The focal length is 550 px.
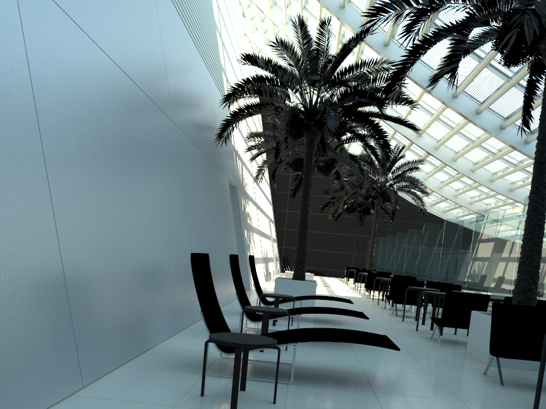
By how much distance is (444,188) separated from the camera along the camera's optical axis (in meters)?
31.4

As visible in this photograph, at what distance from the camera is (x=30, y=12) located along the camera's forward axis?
186 inches

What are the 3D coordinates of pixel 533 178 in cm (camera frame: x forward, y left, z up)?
(782, -359, 35)

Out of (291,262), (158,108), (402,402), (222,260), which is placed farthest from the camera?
(291,262)

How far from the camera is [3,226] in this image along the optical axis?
3598 millimetres

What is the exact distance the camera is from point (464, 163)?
25398mm

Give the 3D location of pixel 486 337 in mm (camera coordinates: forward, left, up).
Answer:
(7258, -2897, -1783)

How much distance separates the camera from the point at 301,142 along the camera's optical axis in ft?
62.2

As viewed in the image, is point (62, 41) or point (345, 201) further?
point (345, 201)

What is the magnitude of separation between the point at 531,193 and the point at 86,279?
607 cm

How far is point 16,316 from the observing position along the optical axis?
3505 mm

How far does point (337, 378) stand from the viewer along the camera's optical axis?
544 cm

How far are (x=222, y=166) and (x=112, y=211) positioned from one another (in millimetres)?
9191

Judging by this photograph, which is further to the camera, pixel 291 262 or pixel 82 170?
pixel 291 262

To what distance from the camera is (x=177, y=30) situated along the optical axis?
37.3ft

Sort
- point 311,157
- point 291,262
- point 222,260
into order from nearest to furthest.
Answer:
1. point 222,260
2. point 311,157
3. point 291,262

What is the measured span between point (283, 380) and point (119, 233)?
2.31 meters

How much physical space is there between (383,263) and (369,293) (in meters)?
11.1

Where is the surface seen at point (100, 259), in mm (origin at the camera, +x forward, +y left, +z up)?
(5141, 1607, -504)

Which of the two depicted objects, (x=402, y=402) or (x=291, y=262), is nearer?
(x=402, y=402)

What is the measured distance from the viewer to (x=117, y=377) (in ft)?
15.4

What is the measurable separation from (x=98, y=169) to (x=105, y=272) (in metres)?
1.04

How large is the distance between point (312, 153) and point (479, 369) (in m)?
7.97
